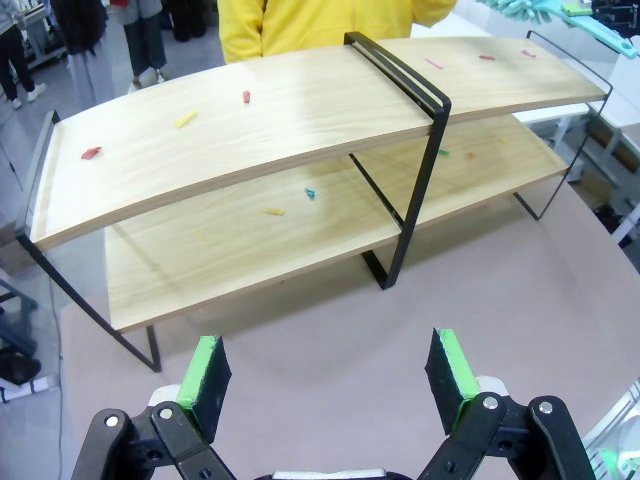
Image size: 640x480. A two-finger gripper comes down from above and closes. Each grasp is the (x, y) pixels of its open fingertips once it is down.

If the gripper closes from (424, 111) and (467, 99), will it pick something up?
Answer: No

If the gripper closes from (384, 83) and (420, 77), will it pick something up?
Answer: Yes

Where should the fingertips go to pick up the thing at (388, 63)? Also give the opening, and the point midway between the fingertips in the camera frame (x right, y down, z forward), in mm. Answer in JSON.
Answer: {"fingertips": [[372, 79], [419, 71]], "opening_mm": 68, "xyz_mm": [90, -197, 384]}

